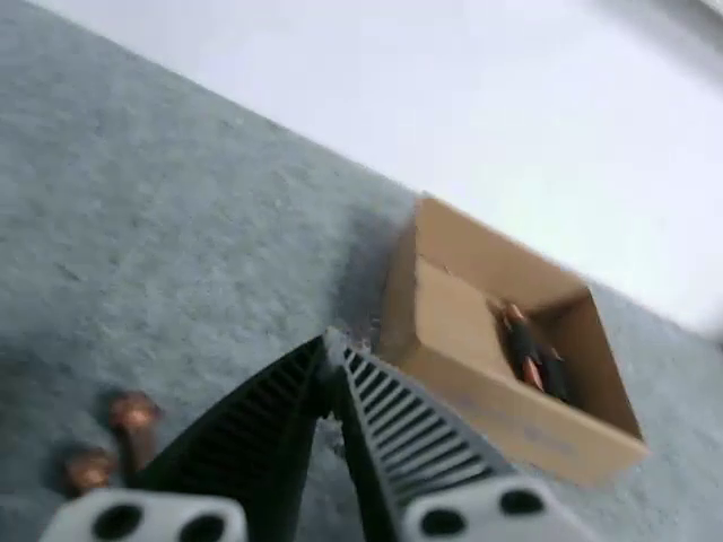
lens-to-point at (564, 140) distance: 46.4 cm
the point at (663, 428) distance from viewpoint: 39.4 cm
measured depth of the point at (129, 166): 32.1 cm
nearer the camera, the point at (114, 519) or the point at (164, 237): the point at (114, 519)
the point at (611, 54) observed depth: 41.7 cm
camera range to the point at (229, 248): 31.2 cm
straight-line distance the point at (164, 237) to the point at (611, 54): 37.6 cm
est. distance the point at (114, 519) to the point at (663, 428): 42.8 cm
